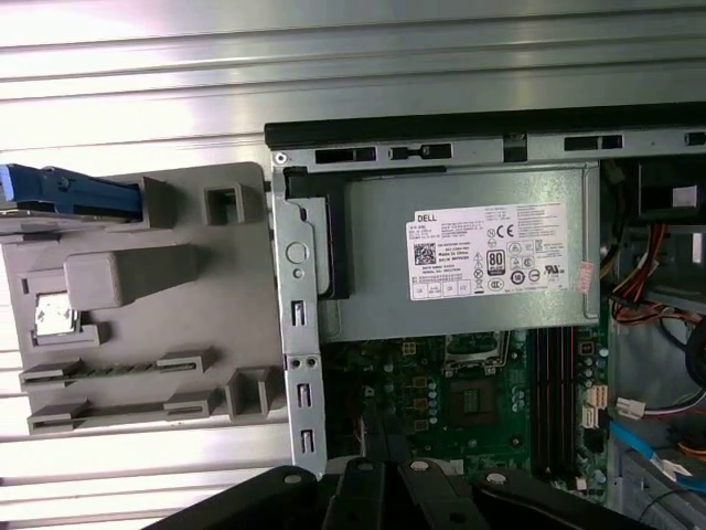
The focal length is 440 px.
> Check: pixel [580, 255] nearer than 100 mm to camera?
No
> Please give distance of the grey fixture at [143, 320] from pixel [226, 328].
~68 mm
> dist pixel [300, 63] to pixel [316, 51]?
~16 mm
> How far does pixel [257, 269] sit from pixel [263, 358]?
~74 mm
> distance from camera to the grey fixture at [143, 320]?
~359 mm
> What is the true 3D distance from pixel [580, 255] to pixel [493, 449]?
~222 mm
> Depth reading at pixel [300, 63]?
~349 mm
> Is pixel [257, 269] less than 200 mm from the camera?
No
